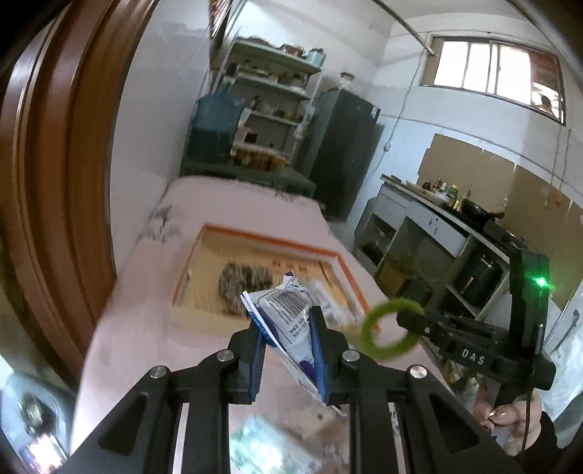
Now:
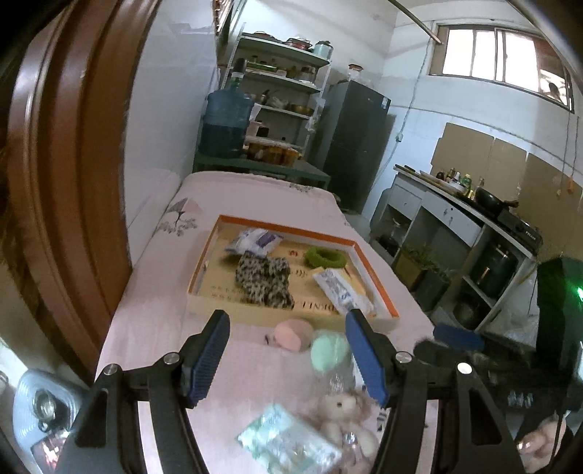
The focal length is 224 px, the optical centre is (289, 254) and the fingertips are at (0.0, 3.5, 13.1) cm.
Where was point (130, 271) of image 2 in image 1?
[114, 279]
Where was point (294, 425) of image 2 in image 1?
[276, 436]
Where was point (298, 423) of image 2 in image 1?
[280, 434]
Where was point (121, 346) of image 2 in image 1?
[105, 355]
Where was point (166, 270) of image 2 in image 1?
[150, 279]
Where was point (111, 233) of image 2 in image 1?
[96, 238]
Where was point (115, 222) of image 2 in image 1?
[100, 228]
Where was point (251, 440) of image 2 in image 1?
[234, 450]
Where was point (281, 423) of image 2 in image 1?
[262, 433]
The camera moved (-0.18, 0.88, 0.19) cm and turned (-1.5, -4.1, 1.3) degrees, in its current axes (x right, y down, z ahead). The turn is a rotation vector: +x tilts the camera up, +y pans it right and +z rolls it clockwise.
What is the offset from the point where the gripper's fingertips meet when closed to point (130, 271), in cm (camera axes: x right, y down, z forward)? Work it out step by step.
Match in image 1: (114, 279)
Lens distortion: too large to triangulate
Depth ≈ 26.5 cm
Right of the camera ≈ -23.1 cm
Down from the camera ≈ 2.5 cm
Offset = (right, down, depth) − fingertips = (-23.1, 2.5, 26.5) − (0.0, 3.5, 13.1) = (-23.1, -1.0, 13.4) cm
Between the fingers? no
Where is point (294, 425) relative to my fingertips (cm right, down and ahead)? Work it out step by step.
Match in image 1: (276, 436)
Lens distortion: too large to triangulate
Depth ≈ 13.8 cm
Right of the camera ≈ 0.5 cm
Down from the camera ≈ 13.4 cm
Offset = (right, down, depth) − fingertips = (0.5, 13.4, 13.8) − (0.0, 3.5, 13.1) = (0.5, 9.9, 0.7) cm
Between the fingers? no
